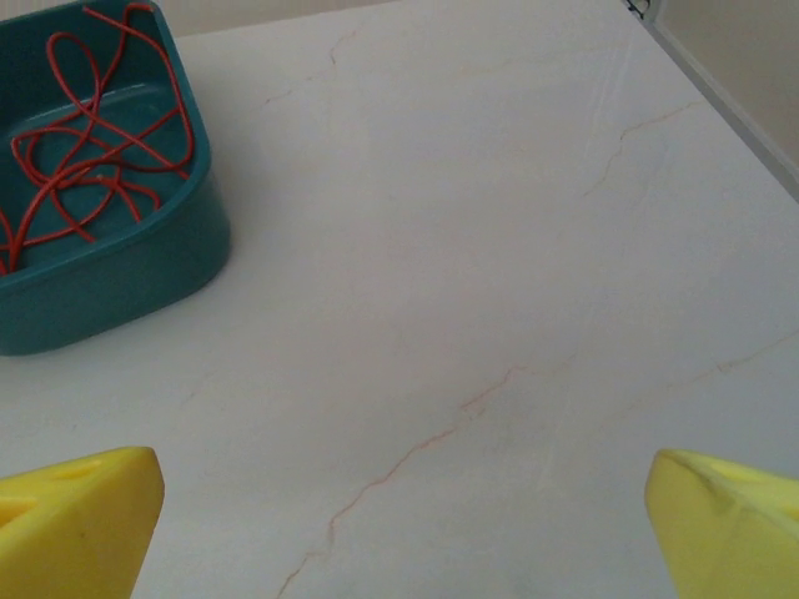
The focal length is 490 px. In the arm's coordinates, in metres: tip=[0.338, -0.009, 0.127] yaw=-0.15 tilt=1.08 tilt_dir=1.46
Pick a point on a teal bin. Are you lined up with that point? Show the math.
Teal bin: at (73, 287)
Going straight down, the gripper lands at: (424, 556)
Offset right in the image ≈ -0.151 m
Offset up in the image ≈ 0.100 m
Image right, in the arm's axes = (cos(yaw), sin(yaw)) = (cos(-0.15), sin(-0.15)) = (0.989, -0.149)
Image up, in the arm's axes = (-sin(yaw), cos(yaw)) = (0.149, 0.989)
Move = offset right × image right + offset up × image up = -0.151 × (0.989, -0.149) + 0.100 × (0.149, 0.989) = (-0.134, 0.121) m
New position = tip + move = (0.338, -0.009) + (-0.134, 0.121) = (0.204, 0.112) m
Length of the move = √((-0.134)² + 0.121²) = 0.181 m
Lined up (within 0.02 m)? 0.181 ≥ 0.02, so no
